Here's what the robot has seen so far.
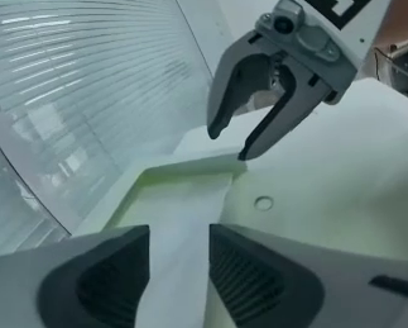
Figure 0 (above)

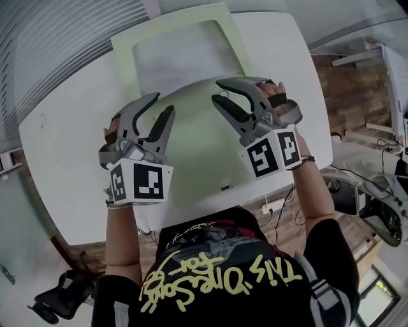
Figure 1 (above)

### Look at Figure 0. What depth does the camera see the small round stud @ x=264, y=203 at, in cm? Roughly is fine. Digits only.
26

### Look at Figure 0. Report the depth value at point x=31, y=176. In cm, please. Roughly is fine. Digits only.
21

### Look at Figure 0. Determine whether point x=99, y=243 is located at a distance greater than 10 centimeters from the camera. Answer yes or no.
no

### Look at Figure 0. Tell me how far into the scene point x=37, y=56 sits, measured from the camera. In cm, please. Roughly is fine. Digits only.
23

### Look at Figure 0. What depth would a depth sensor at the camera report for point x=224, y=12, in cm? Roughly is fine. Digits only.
222

